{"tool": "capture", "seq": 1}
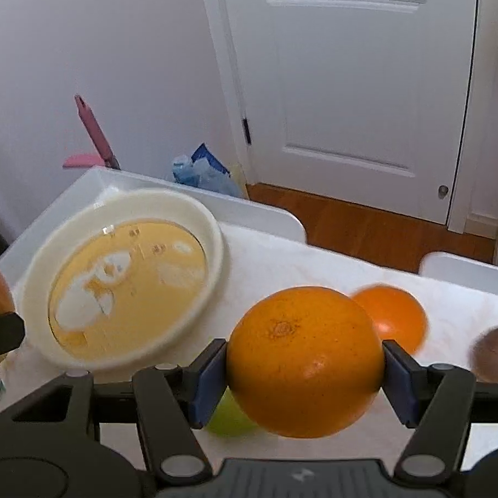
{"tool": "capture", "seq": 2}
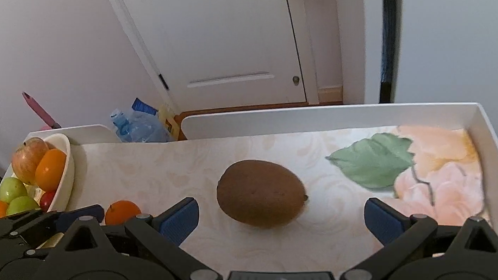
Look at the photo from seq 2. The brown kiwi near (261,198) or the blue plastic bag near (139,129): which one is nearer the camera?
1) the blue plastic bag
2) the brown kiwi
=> 2
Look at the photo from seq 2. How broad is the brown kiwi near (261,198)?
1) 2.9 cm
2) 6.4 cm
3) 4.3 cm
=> 2
